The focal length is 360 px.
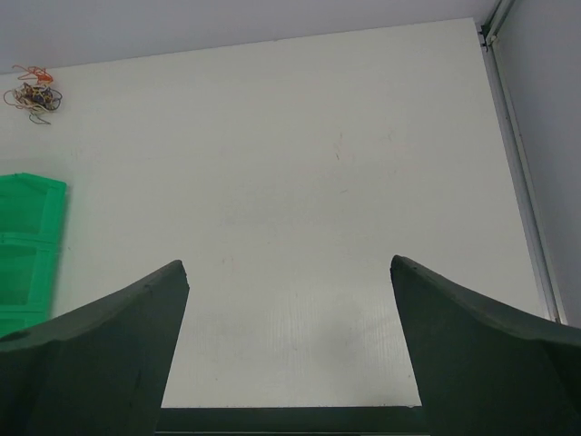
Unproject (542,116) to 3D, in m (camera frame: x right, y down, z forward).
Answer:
(0.423, -0.179, 0.590)

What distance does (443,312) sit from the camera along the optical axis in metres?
0.099

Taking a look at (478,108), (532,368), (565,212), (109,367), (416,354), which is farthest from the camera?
(478,108)

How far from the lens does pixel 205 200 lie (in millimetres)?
660

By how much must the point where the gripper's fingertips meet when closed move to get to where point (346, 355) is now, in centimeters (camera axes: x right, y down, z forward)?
(8.7, 18.9, 40.0)

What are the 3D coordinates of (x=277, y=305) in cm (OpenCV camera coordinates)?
(-2.4, 13.7, 58.5)

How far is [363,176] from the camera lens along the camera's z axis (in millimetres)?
637

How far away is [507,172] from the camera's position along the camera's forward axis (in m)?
0.609

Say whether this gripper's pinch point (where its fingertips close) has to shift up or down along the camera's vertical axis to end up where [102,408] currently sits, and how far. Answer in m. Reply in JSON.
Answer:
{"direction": "down", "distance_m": 0.026}

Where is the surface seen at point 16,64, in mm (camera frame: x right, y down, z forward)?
(-624, -358, 797)

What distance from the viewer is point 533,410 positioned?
6.5cm

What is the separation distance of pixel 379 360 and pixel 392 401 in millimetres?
60

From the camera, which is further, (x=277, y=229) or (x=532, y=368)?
(x=277, y=229)

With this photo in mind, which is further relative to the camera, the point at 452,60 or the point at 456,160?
the point at 452,60

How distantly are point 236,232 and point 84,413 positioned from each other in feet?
1.840

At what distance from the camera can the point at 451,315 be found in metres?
0.094

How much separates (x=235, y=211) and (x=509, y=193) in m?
0.476

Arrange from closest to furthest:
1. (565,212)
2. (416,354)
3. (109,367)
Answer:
(109,367)
(416,354)
(565,212)

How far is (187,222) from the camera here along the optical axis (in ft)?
2.136

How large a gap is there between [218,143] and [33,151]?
410 millimetres

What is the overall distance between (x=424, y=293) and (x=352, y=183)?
1.754 feet

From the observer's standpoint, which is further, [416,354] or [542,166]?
[542,166]

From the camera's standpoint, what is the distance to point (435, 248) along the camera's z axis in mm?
581

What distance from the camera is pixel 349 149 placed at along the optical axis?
65.7cm

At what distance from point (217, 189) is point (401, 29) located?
503 millimetres

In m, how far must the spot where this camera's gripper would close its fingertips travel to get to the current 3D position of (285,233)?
0.472

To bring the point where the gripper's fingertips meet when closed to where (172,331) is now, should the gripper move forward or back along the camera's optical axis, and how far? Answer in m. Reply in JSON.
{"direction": "back", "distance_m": 0.021}
